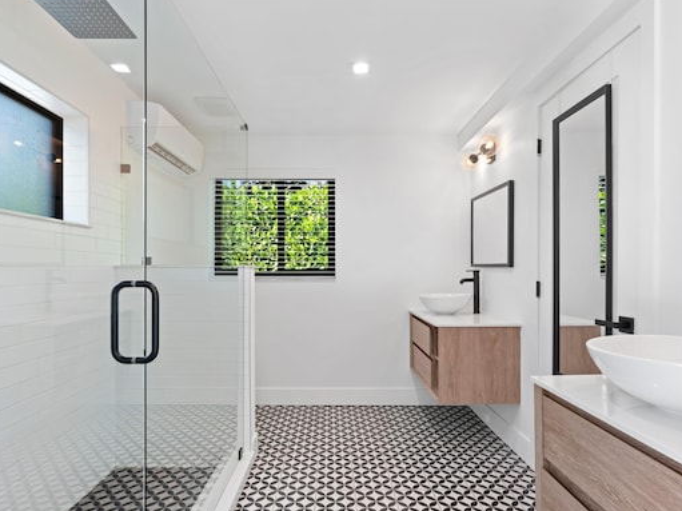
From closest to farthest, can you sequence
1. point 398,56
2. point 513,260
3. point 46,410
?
point 46,410, point 398,56, point 513,260

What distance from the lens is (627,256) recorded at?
1884 millimetres

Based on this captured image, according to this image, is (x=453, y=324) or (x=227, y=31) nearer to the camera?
(x=227, y=31)

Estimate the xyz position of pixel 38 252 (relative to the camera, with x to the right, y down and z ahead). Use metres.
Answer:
(-0.95, -0.01, 1.35)

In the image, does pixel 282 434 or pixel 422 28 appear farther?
pixel 282 434

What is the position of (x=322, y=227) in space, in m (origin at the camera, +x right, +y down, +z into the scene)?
(-0.17, -0.25, 4.01)

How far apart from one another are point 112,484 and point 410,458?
1866 mm

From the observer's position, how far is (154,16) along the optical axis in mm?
1706

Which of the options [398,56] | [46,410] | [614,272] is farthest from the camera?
[398,56]

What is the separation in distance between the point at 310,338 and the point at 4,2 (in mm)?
3214

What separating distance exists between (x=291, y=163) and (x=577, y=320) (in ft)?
8.80

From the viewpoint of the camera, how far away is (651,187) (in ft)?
5.68

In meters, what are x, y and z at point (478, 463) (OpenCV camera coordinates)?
(0.87, 1.32, 2.73)

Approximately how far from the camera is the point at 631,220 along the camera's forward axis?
1864mm

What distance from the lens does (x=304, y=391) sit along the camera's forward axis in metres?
3.92

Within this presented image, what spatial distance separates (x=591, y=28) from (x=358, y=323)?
8.96 ft

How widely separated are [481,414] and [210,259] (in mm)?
2528

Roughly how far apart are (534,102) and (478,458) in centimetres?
229

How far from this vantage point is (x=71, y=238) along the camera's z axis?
146 centimetres

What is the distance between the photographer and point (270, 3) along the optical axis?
2.01m

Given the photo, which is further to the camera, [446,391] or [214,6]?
[446,391]

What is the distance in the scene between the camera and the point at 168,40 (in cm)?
184

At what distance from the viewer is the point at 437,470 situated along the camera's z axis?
2.62 m
